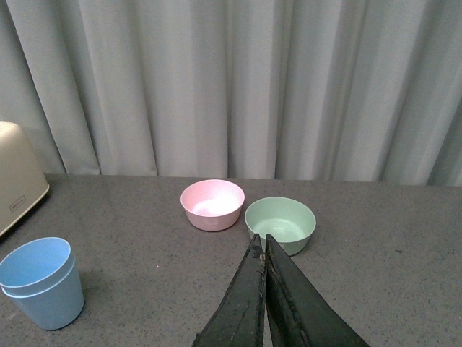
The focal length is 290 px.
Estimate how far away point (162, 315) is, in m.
0.380
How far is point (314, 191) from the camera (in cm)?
65.0
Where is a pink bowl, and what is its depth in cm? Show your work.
Pixel: (212, 202)
Edge pixels: (182, 205), (241, 205)
Span in pixels = 241 − 182 = 59 px
Actual span ≈ 11.2 cm
Distance = focal length × actual span / span in pixels = 290 × 11.2 / 59 = 55.1 cm
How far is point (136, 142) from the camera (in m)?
0.645
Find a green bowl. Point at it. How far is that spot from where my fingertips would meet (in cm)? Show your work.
Where the fingertips would meet: pixel (253, 241), depth ≈ 10.0 cm
Green bowl: pixel (281, 217), depth ≈ 53.9 cm
Ahead = object depth − fingertip depth = 53.9 − 10.0 = 43.9 cm
Right of the fingertips ≈ 8.7 cm
Down from the fingertips ≈ 5.3 cm
Distance = √(ahead² + right² + down²) = √(43.9² + 8.7² + 5.3²) = 45.1 cm
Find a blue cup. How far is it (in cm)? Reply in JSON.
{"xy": [47, 294], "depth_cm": 32.0}
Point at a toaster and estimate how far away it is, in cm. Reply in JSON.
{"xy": [24, 186], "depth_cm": 54.7}
